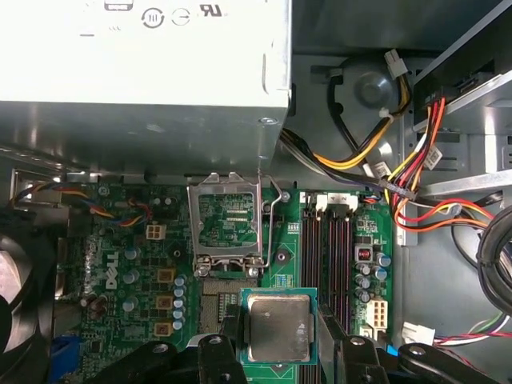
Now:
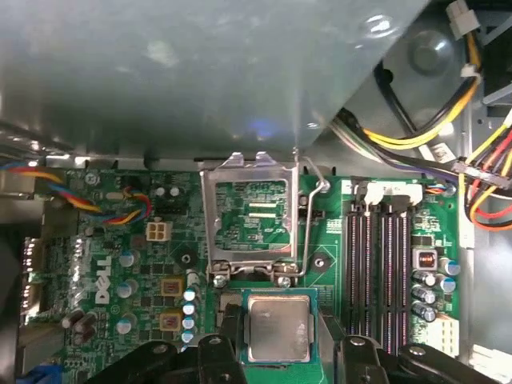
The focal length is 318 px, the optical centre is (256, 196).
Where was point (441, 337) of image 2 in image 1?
[374, 314]
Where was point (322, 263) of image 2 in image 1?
[283, 257]
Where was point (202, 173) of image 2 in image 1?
[188, 188]
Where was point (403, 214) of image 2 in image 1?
[347, 219]
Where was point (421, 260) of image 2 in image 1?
[360, 255]
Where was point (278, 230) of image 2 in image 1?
[249, 231]
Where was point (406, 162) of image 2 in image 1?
[349, 177]
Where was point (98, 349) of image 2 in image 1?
[107, 324]
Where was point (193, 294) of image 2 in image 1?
[182, 281]
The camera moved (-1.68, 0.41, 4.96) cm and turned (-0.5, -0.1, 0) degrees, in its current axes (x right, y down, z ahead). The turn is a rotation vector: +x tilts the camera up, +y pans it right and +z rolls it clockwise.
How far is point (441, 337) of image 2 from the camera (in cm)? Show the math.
In image 1: (374, 314)
Lens distortion: small
Corrected for the turn = (374, 314) rotated by (0.5, 0.1, 0) degrees = (374, 311)
Parallax in x = 374 − 441 = -67 px
Pixels from centre = 374 − 256 = 118 px
Depth = (focal length × move right − pixels from centre × move ahead) ÷ parallax = (318 × (-1.68) − 118 × 4.96) ÷ (-67) = (-534.24 − 585.28) ÷ (-67) = -1119.52 ÷ (-67) = 16.7 cm
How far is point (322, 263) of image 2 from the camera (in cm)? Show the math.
In image 1: (283, 257)
Lens distortion: small
Corrected for the turn = (283, 257) rotated by (0.5, 0.1, 0) degrees = (284, 254)
Parallax in x = 284 − 322 = -38 px
Pixels from centre = 284 − 256 = 28 px
Depth = (focal length × move right − pixels from centre × move ahead) ÷ parallax = (318 × (-1.68) − 28 × 4.96) ÷ (-38) = (-534.24 − 138.88) ÷ (-38) = -673.12 ÷ (-38) = 17.7 cm
